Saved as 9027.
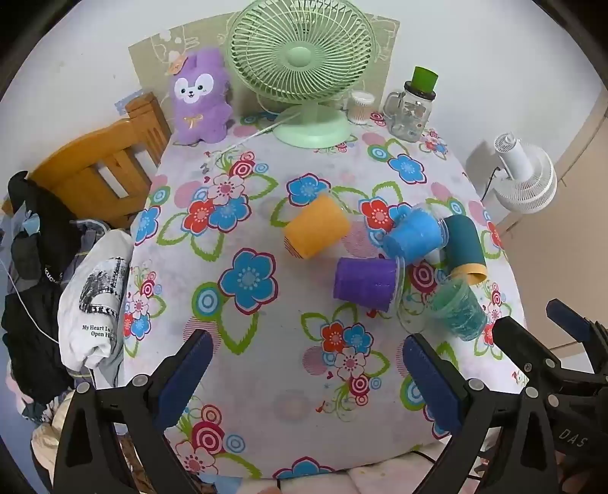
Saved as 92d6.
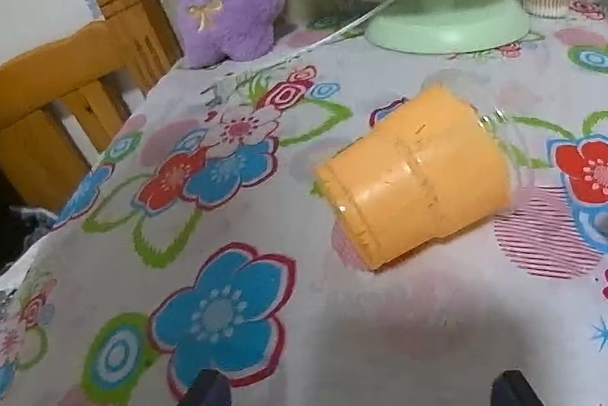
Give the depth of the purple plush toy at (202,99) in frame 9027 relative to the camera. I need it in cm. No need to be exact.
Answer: About 35 cm.
